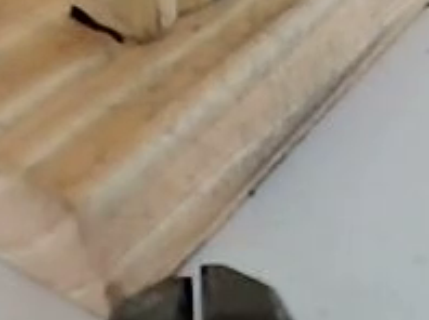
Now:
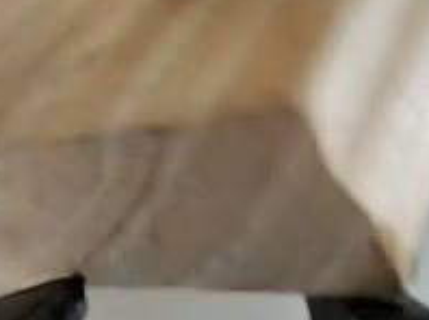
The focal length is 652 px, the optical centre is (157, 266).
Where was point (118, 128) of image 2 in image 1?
moved
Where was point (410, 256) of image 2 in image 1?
moved
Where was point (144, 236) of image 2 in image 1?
moved
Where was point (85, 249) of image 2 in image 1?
moved
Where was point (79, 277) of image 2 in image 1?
on the gripper
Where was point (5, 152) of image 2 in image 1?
moved
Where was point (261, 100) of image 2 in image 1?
moved
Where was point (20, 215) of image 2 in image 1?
moved
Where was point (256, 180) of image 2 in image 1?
moved
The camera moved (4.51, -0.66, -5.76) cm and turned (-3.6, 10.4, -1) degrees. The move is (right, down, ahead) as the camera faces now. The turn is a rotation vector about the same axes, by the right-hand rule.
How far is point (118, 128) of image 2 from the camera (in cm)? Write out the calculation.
In image 1: it moved, so can't triangulate
Depth: about 6.9 cm
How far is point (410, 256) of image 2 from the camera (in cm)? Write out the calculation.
In image 1: it moved, so can't triangulate
Depth: about 7.0 cm
